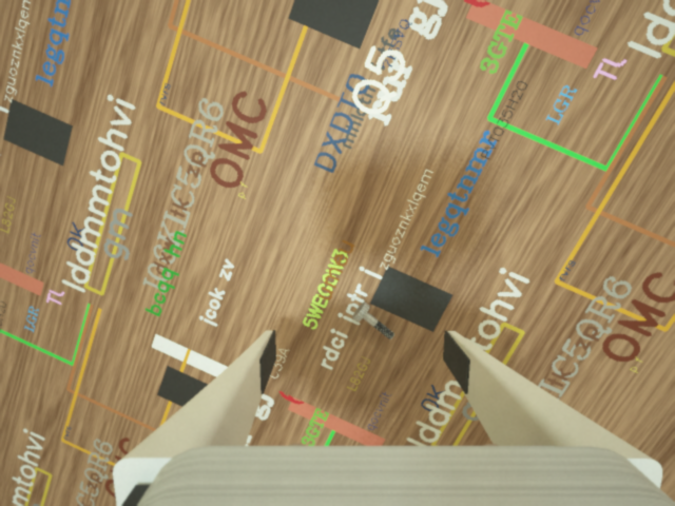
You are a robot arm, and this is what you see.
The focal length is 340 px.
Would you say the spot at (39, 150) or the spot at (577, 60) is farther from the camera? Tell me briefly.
The spot at (39, 150), it's more distant.
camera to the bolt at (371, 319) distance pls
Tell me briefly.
Close to 156 mm.
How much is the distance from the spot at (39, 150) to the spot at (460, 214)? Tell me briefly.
Best guess: 203 mm.
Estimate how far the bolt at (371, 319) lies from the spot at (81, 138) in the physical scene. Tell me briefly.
That's roughly 163 mm.
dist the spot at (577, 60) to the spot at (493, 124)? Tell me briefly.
I'd say 38 mm.
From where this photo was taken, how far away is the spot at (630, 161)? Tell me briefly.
The camera is 139 mm from the spot at (630, 161).
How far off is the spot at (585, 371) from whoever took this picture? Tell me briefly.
Around 157 mm.
